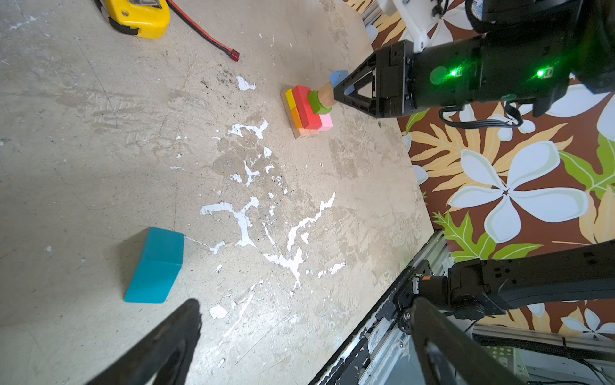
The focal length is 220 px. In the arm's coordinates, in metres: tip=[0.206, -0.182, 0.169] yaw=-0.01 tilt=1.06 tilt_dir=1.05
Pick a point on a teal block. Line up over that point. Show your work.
Teal block: at (154, 265)
Going straight down, the gripper lands at: (193, 301)
Error right in the image ≈ -0.041 m
Error up in the image ≈ 0.027 m
Image right, in the arm's axes = (cos(yaw), sin(yaw)) = (cos(-0.01), sin(-0.01)) = (1.000, -0.010)
Image up, in the arm's axes = (-sin(yaw), cos(yaw)) = (0.010, 1.000)
Move = error right * image right + error up * image up = -0.041 * (1.000, -0.010) + 0.027 * (0.010, 1.000) = (-0.041, 0.027) m
Goal = tip + move = (0.206, -0.182) + (-0.041, 0.027) = (0.165, -0.155) m
Length of the move = sqrt((-0.041)^2 + 0.027^2) = 0.049 m
Lined up to begin with (within 0.02 m)? 0.049 >= 0.02, so no
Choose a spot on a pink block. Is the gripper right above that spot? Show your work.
Pink block: at (326, 123)
Going straight down, the gripper lands at: (193, 301)
Error right in the image ≈ 0.141 m
Error up in the image ≈ 0.237 m
Image right, in the arm's axes = (cos(yaw), sin(yaw)) = (cos(-0.01), sin(-0.01)) = (1.000, -0.010)
Image up, in the arm's axes = (-sin(yaw), cos(yaw)) = (0.010, 1.000)
Move = error right * image right + error up * image up = 0.141 * (1.000, -0.010) + 0.237 * (0.010, 1.000) = (0.143, 0.236) m
Goal = tip + move = (0.206, -0.182) + (0.143, 0.236) = (0.349, 0.054) m
Length of the move = sqrt(0.143^2 + 0.236^2) = 0.276 m
Lined up (within 0.02 m)? 0.276 >= 0.02, so no
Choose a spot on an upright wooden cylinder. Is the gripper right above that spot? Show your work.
Upright wooden cylinder: at (326, 93)
Going straight down, the gripper lands at: (193, 301)
Error right in the image ≈ 0.109 m
Error up in the image ≈ 0.249 m
Image right, in the arm's axes = (cos(yaw), sin(yaw)) = (cos(-0.01), sin(-0.01)) = (1.000, -0.010)
Image up, in the arm's axes = (-sin(yaw), cos(yaw)) = (0.010, 1.000)
Move = error right * image right + error up * image up = 0.109 * (1.000, -0.010) + 0.249 * (0.010, 1.000) = (0.111, 0.248) m
Goal = tip + move = (0.206, -0.182) + (0.111, 0.248) = (0.317, 0.066) m
Length of the move = sqrt(0.111^2 + 0.248^2) = 0.272 m
Lined up (within 0.02 m)? 0.272 >= 0.02, so no
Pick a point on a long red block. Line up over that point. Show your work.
Long red block: at (304, 106)
Going straight down, the gripper lands at: (193, 301)
Error right in the image ≈ 0.095 m
Error up in the image ≈ 0.241 m
Image right, in the arm's axes = (cos(yaw), sin(yaw)) = (cos(-0.01), sin(-0.01)) = (1.000, -0.010)
Image up, in the arm's axes = (-sin(yaw), cos(yaw)) = (0.010, 1.000)
Move = error right * image right + error up * image up = 0.095 * (1.000, -0.010) + 0.241 * (0.010, 1.000) = (0.097, 0.240) m
Goal = tip + move = (0.206, -0.182) + (0.097, 0.240) = (0.303, 0.058) m
Length of the move = sqrt(0.097^2 + 0.240^2) = 0.259 m
Lined up to begin with (within 0.02 m)? 0.259 >= 0.02, so no
